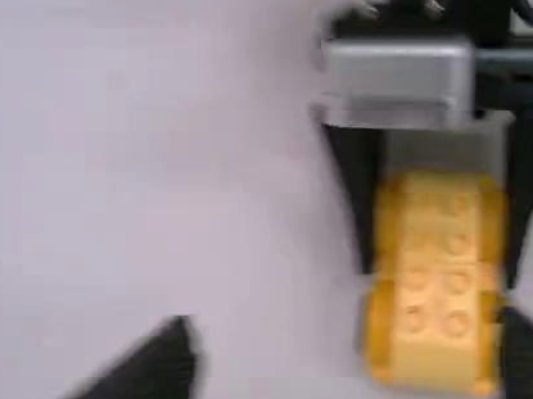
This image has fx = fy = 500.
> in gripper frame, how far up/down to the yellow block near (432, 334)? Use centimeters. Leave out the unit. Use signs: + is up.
-7.8
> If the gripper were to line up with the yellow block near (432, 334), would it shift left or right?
right
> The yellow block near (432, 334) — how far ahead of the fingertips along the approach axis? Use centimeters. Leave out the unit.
7.7
